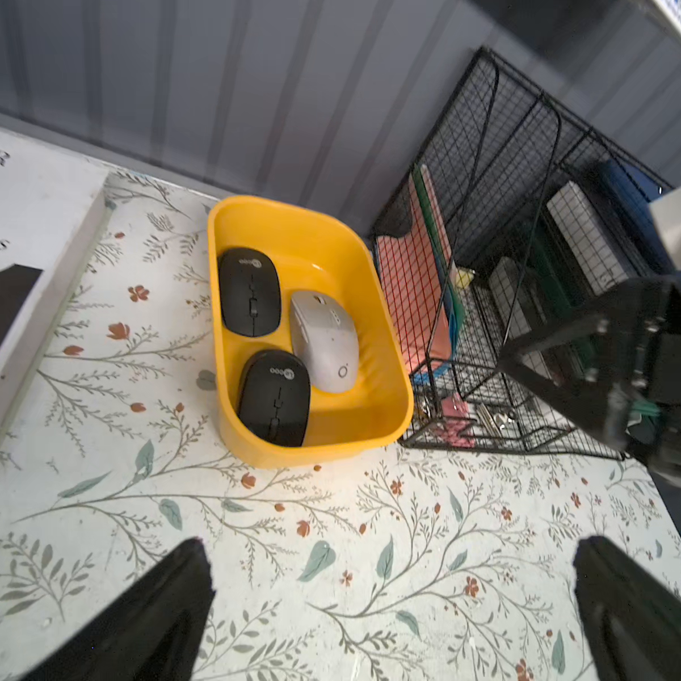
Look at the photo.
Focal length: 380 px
Question: The grey mouse at (323, 338) is to the right of the end effector, true?
Answer: no

Question: Robot self-check: advance 10 cm in gripper direction; still short of the grey mouse at (323, 338)?
Answer: yes

Question: distance from fingertips to the storage box at (353, 415)? Roughly is fine.
Answer: roughly 28 cm

